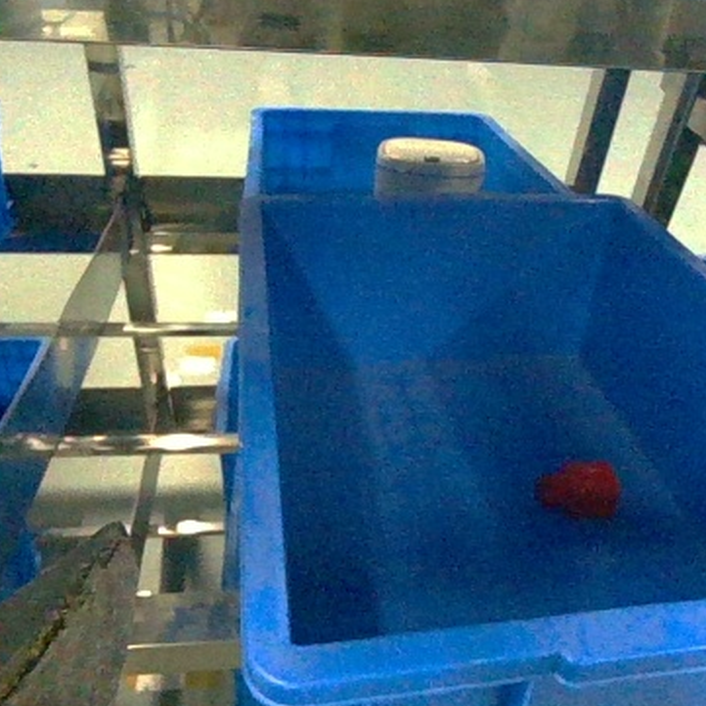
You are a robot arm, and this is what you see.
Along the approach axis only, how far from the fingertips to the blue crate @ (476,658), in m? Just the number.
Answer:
0.120
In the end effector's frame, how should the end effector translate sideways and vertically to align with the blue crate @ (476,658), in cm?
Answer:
right by 2.2 and down by 16.3
